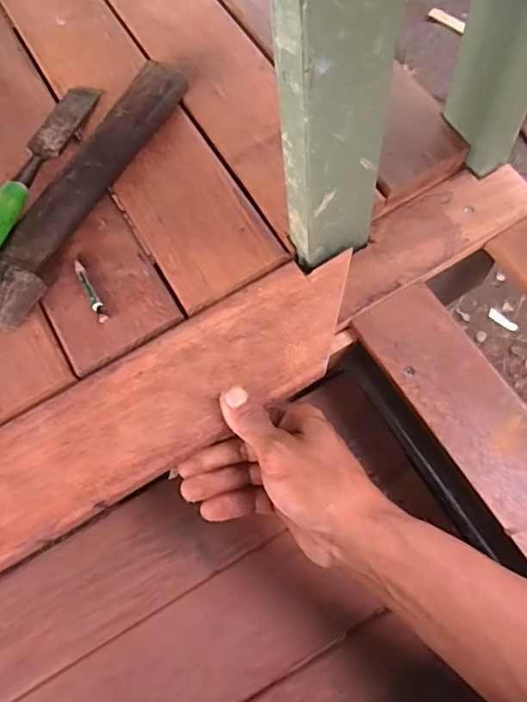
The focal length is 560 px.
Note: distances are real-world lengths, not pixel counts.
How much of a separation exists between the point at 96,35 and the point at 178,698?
58.4cm

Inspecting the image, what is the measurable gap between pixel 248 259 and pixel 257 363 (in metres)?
0.087

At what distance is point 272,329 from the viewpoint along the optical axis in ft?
1.334

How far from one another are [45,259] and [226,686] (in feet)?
1.172

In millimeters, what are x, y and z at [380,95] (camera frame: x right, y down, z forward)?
(65, -143, 311)

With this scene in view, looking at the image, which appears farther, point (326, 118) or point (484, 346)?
point (484, 346)

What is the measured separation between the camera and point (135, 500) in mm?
480

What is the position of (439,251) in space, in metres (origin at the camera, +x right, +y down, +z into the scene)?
(0.138, -0.078, 0.437)

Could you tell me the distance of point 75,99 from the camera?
0.492 m

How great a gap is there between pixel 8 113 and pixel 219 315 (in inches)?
11.25

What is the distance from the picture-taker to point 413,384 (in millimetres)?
399

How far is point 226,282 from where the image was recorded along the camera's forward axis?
425 mm

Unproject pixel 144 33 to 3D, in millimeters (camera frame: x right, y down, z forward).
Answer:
(-113, -300, 526)

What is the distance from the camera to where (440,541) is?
316mm

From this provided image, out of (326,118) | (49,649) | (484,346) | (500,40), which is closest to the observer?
(326,118)

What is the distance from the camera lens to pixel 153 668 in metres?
0.437

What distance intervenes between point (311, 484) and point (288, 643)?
0.598ft

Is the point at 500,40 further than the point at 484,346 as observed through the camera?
No

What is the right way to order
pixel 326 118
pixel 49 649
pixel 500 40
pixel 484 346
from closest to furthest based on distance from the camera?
pixel 326 118
pixel 500 40
pixel 49 649
pixel 484 346

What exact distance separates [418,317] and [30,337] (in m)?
0.293

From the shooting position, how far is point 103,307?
423 millimetres

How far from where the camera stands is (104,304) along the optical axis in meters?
0.424

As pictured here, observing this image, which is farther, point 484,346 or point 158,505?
point 484,346
